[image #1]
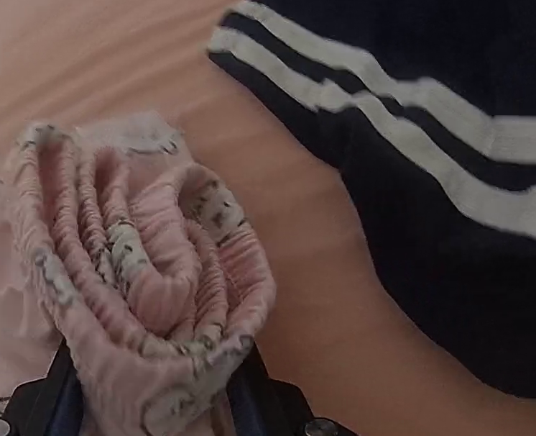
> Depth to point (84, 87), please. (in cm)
19 centimetres
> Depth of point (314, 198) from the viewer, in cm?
14 centimetres
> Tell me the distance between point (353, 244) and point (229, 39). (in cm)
10 centimetres
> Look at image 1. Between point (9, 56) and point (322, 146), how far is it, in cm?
21 centimetres
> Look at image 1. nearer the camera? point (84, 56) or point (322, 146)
Point (322, 146)
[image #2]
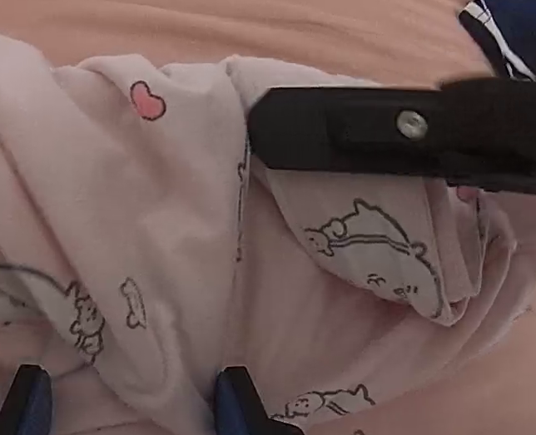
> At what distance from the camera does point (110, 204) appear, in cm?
12 centimetres
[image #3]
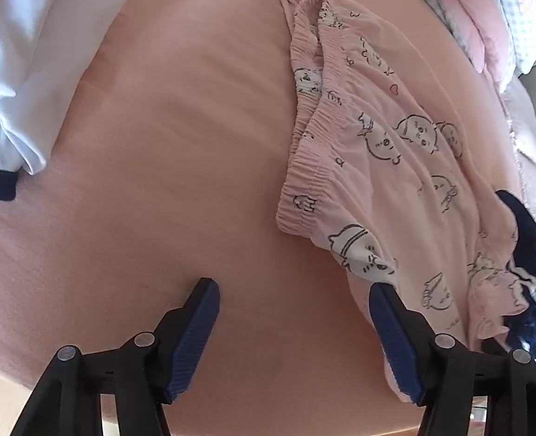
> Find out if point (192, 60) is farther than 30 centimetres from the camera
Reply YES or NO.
NO
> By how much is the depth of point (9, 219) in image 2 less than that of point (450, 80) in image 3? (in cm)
27 centimetres
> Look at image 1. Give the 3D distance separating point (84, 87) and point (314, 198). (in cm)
13 centimetres
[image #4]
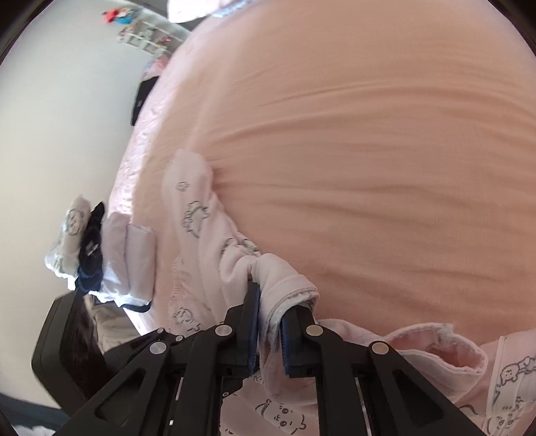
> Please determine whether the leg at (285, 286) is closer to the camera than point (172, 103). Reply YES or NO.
YES
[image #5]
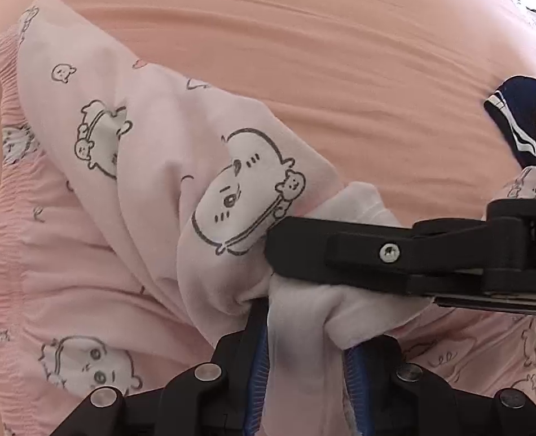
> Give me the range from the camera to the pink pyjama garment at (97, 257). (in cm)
14 centimetres
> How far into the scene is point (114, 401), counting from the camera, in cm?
7 centimetres
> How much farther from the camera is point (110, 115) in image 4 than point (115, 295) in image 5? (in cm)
135 centimetres
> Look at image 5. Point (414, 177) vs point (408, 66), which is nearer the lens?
Point (414, 177)
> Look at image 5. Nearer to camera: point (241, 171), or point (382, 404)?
Point (382, 404)
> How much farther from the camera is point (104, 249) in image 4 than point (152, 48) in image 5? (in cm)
7 centimetres
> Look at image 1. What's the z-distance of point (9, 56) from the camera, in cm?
23 centimetres
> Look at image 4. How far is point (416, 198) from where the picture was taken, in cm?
11 centimetres
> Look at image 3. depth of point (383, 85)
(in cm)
18 centimetres
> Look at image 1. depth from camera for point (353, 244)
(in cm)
13 centimetres
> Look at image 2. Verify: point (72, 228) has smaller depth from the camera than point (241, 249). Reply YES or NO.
YES
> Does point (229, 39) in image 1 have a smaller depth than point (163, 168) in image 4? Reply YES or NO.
YES
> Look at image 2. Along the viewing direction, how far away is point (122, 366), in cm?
11 centimetres
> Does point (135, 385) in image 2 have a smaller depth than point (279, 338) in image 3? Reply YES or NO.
YES
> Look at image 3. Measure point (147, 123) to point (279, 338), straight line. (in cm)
13 centimetres
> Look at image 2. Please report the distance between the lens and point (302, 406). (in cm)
14 centimetres
